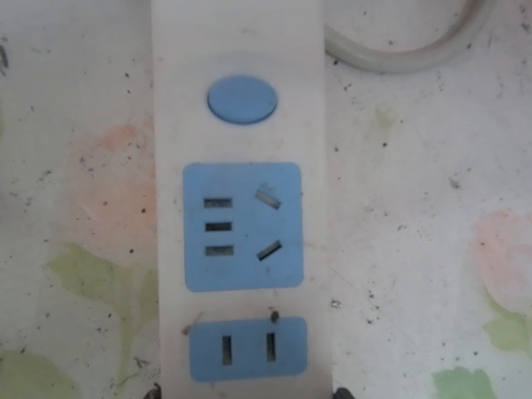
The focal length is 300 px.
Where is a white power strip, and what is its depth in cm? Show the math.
Position in the image: (239, 37)
Edge pixels: (158, 250), (325, 245)
Span in pixels = sqrt((325 - 158)**2 + (250 - 245)**2) = 167 px
True span ~ 4.7 cm
Distance from the camera = focal length * true span / span in pixels = 300 * 4.7 / 167 = 8.4 cm
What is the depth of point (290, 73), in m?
0.087
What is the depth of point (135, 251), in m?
0.111
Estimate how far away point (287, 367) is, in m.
0.084
